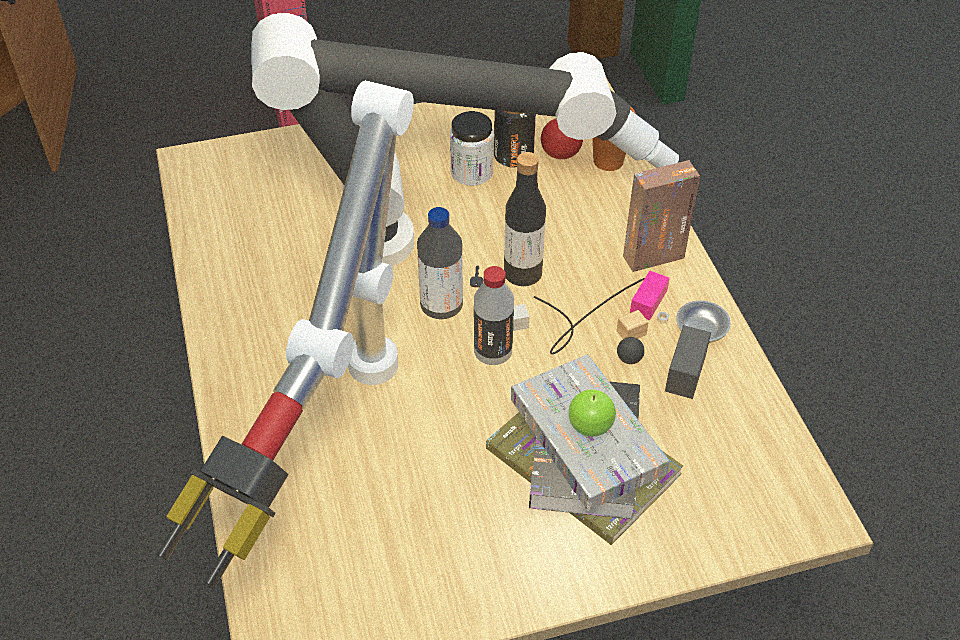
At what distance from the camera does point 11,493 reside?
2.317m

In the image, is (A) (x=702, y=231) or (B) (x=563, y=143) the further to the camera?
(A) (x=702, y=231)

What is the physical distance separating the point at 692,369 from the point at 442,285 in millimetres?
377

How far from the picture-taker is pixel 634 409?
5.178 ft

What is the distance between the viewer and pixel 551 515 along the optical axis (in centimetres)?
153.0

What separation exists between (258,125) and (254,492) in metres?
1.958

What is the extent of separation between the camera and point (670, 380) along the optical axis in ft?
5.388

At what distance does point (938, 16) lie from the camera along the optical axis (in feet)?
11.146

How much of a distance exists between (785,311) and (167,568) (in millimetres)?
1436

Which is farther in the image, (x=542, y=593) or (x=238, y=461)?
(x=542, y=593)

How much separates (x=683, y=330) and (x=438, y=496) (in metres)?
0.427

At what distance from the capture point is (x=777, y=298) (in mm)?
2666

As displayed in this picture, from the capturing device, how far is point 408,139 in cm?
202.8

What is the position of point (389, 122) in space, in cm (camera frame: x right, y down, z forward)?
(-11.0, -24.0, 142.2)

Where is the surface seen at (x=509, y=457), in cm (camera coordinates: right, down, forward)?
(4.0, 18.4, 156.7)

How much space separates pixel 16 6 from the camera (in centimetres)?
271.0

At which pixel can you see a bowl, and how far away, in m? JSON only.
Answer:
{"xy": [704, 318], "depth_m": 1.752}

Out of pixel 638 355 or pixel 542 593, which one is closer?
pixel 542 593

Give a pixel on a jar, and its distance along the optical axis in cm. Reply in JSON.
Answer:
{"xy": [471, 148], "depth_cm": 188.1}
